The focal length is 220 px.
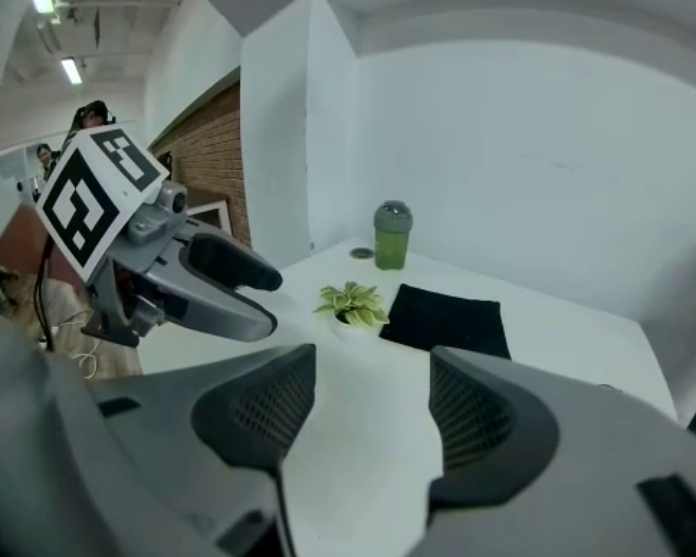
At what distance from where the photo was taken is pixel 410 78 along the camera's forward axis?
39.9cm

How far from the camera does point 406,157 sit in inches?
20.26

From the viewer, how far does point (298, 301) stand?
40.6cm

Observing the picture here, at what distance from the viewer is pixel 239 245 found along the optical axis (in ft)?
0.716

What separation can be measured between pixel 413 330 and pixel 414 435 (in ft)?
0.517

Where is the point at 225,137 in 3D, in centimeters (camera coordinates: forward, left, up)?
(113.5, 82.1, 86.0)

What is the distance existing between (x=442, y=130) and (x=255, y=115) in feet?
1.957

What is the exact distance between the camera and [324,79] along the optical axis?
1.409 ft

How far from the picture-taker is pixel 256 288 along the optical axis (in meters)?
0.228

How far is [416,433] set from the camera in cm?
20.7

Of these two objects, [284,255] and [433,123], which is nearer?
[433,123]

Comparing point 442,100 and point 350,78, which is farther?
point 350,78

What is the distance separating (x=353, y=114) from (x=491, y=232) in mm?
531

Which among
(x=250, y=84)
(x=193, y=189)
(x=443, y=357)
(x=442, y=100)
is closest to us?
(x=443, y=357)

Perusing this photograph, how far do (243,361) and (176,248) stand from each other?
5.15 inches

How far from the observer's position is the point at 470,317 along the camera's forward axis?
1.110 feet

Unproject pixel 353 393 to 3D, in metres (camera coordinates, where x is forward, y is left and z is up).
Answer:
(0.255, -0.004, -0.140)

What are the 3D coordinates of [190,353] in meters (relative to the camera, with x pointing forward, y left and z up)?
(0.291, 0.232, -0.116)

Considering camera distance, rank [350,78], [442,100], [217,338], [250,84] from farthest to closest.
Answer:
[250,84] > [350,78] > [442,100] > [217,338]

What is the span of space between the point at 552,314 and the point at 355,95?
2.522ft

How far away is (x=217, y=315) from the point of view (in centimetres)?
13.5

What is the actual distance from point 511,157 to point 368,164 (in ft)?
1.312

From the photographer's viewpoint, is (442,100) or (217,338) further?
(442,100)
